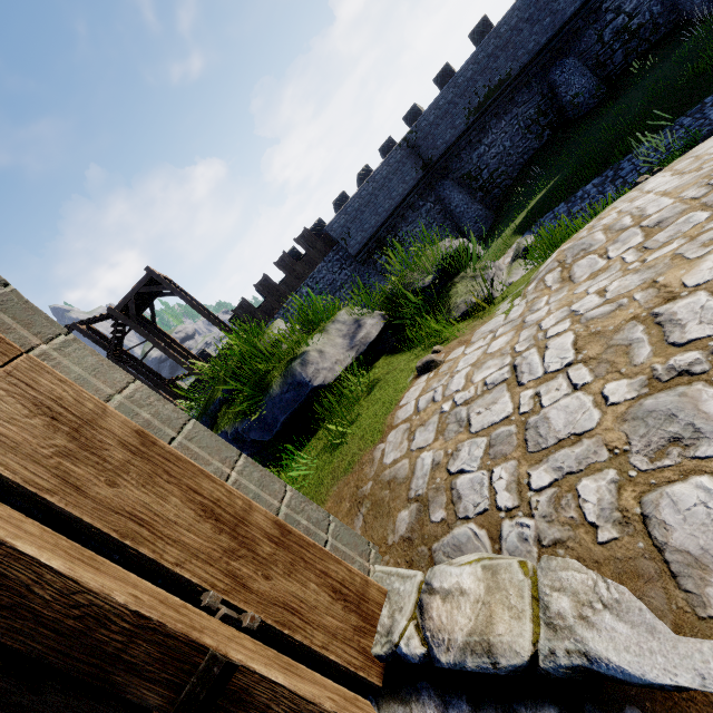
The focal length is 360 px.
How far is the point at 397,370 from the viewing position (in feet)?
15.6

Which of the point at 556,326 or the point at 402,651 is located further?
the point at 556,326

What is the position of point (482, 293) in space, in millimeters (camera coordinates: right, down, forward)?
(1868, -930, 5266)

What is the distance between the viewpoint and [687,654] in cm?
108

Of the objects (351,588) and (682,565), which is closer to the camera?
(682,565)

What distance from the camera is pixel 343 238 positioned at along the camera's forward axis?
23.2m

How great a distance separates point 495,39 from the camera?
19.6m

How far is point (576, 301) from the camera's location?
281 cm

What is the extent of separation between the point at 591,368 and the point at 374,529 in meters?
1.79

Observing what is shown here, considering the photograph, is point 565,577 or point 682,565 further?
point 565,577

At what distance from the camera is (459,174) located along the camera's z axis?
24.4m

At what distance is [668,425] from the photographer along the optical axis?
4.98ft

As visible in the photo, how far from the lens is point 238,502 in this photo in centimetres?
176

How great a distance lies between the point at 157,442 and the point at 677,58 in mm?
23295

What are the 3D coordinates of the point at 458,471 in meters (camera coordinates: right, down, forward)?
(0.66, 0.75, 2.30)

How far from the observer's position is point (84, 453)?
146cm

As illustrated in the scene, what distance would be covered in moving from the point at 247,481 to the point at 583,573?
1.66 meters

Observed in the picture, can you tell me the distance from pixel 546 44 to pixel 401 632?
88.8ft

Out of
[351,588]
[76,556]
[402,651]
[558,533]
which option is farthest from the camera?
[351,588]

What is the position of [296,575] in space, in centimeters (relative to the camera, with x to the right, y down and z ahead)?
(-29, 108, 176)

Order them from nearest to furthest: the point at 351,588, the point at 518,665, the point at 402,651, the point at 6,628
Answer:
the point at 6,628
the point at 518,665
the point at 402,651
the point at 351,588

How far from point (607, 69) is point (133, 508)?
28373 mm

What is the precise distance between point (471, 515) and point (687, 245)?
2.23 meters
